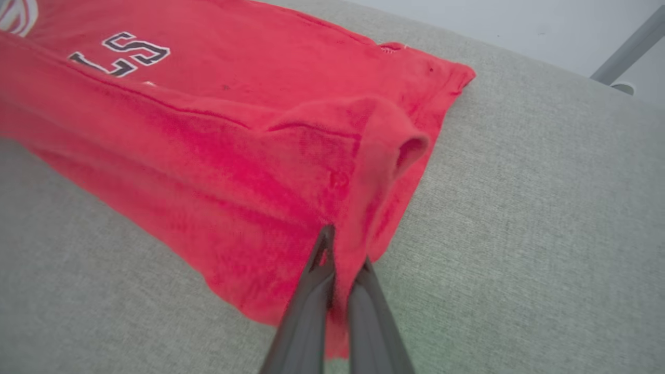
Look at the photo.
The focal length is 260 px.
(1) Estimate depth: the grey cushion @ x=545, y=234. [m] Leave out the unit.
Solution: 0.16
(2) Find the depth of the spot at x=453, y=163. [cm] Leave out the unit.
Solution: 18
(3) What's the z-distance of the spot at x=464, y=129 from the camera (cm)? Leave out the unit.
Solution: 20
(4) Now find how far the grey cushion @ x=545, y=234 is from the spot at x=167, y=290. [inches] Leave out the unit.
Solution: 9
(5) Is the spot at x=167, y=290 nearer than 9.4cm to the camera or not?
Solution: No.
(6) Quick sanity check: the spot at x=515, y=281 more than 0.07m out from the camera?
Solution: Yes.
